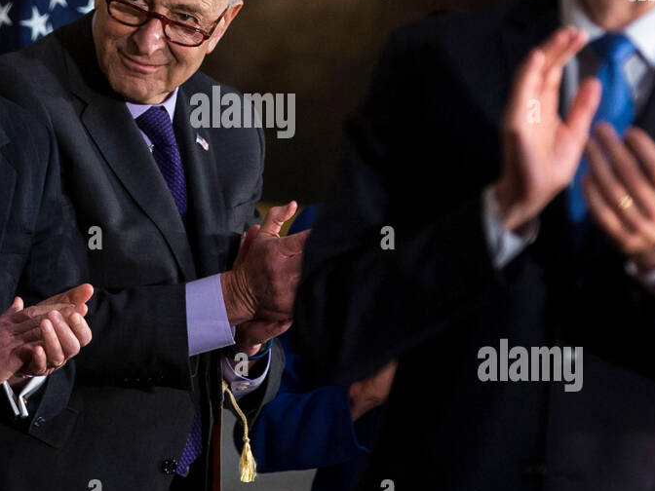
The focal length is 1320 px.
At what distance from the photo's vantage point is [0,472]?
2650 mm

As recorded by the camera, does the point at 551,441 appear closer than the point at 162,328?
Yes

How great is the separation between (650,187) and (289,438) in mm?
1181

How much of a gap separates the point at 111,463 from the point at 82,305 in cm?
50

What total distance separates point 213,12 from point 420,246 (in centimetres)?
103

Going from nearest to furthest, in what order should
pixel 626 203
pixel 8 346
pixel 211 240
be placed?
pixel 626 203 < pixel 8 346 < pixel 211 240

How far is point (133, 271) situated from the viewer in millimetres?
2654

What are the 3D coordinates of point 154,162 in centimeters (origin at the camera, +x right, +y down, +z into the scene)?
(-36, -17, 270)

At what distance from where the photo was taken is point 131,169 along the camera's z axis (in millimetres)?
2655

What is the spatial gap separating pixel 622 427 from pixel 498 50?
567mm

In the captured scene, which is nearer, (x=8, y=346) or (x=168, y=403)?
(x=8, y=346)

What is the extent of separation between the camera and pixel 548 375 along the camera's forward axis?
1912 millimetres

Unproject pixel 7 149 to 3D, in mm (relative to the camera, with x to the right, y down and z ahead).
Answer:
(-618, -184, 2506)

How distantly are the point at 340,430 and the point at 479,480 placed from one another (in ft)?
2.36

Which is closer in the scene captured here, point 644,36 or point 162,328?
point 644,36

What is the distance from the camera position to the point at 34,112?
8.57ft

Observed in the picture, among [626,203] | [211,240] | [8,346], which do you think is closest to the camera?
[626,203]

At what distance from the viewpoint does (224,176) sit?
2805 mm

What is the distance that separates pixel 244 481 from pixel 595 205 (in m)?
1.33

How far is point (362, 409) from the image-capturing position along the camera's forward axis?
263 cm

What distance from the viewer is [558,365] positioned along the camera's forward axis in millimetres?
1918

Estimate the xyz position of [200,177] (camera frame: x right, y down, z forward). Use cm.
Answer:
(-27, -14, 275)

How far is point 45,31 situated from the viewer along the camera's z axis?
383 centimetres
